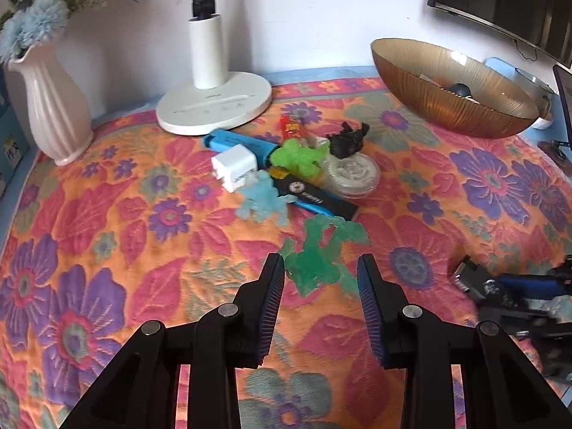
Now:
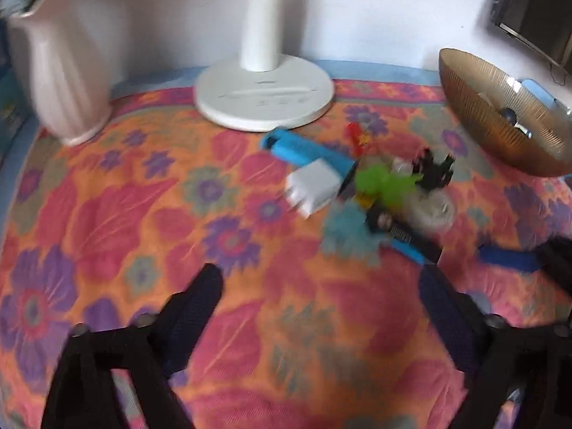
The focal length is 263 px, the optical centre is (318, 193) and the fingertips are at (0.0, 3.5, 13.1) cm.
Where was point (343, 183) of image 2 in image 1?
[262, 162]
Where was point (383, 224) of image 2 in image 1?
[295, 190]
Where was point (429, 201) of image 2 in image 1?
[347, 167]
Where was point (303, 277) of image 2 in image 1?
[222, 238]
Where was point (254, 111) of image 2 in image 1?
[201, 119]
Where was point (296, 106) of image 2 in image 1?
[235, 109]
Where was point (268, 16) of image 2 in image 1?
[208, 41]
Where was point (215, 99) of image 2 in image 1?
[171, 114]
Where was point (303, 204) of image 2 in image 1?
[224, 181]
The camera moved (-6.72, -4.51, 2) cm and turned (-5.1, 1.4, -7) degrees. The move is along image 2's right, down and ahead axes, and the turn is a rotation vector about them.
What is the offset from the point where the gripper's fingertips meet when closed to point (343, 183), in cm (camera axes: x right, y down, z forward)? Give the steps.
Same point in image 1: (262, 162)
Lens distortion: small
Without the rotation = (262, 162) rotated by (5.1, -1.4, 7) degrees = (260, 131)
Parallax in x = 260 − 343 = -83 px
Pixels from centre = 260 − 318 = -58 px
Depth = (focal length × move right − pixels from centre × move ahead) ÷ parallax = (263 × (-6.72) − (-58) × 2) ÷ (-83) = (-1767.36 − (-116)) ÷ (-83) = -1651.36 ÷ (-83) = 19.9 cm
Right of the camera = (x − centre x) × depth ÷ focal length = (343 − 318) × 19.9 ÷ 263 = 1.9 cm
Down from the camera = (y − centre y) × depth ÷ focal length = (183 − 193) × 19.9 ÷ 263 = -0.8 cm
Offset = (right, down, depth) − fingertips = (1.9, -0.8, 19.9) − (0.0, 3.5, 13.1) = (1.9, -4.3, 6.8) cm
Would closing now pinch that exact spot? no
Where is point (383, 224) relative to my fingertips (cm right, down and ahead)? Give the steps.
Same point in image 1: (295, 190)
Lens distortion: small
Without the rotation = (295, 190) rotated by (5.1, -1.4, 7) degrees = (290, 163)
Parallax in x = 290 − 383 = -93 px
Pixels from centre = 290 − 318 = -28 px
Depth = (focal length × move right − pixels from centre × move ahead) ÷ parallax = (263 × (-6.72) − (-28) × 2) ÷ (-93) = (-1767.36 − (-56)) ÷ (-93) = -1711.36 ÷ (-93) = 18.4 cm
Right of the camera ≈ 4.7 cm
Down from the camera ≈ 2.2 cm
Offset = (right, down, depth) − fingertips = (4.7, 2.2, 18.4) − (0.0, 3.5, 13.1) = (4.7, -1.3, 5.3) cm
Would closing now pinch that exact spot? no
